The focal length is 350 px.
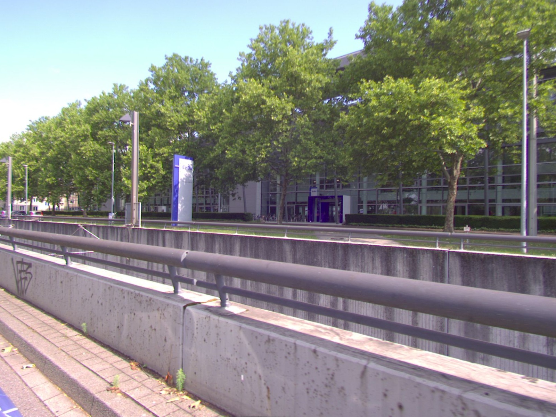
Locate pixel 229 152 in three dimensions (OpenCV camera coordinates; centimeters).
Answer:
(-381, -428, 2686)

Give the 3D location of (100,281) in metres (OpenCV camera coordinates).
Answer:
(-10.48, 4.23, 19.93)

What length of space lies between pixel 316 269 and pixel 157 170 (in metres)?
24.5

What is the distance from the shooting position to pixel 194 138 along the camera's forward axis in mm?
32914

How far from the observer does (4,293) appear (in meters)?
5.27

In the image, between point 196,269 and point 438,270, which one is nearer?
point 438,270

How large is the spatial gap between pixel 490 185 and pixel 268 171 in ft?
85.4

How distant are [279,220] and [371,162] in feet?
95.2

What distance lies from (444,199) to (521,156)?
2720 centimetres

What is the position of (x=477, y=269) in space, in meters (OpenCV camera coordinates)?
(4.56, 1.36, 8.25)

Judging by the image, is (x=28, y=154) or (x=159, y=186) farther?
(x=28, y=154)

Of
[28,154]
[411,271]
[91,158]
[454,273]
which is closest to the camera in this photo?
[454,273]

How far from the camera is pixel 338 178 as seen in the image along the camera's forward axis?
49.9 metres

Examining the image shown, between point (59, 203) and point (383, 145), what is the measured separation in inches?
2026

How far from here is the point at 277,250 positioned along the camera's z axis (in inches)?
469

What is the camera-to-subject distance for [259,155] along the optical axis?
24.5 meters

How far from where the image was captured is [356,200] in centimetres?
4714

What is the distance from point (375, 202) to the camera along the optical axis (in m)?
48.6

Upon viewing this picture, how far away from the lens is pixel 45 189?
53.1 m

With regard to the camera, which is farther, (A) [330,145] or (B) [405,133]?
(A) [330,145]

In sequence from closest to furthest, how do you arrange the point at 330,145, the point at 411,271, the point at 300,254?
the point at 411,271
the point at 300,254
the point at 330,145

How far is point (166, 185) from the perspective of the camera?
33.7 m

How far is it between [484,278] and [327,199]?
40.3 m
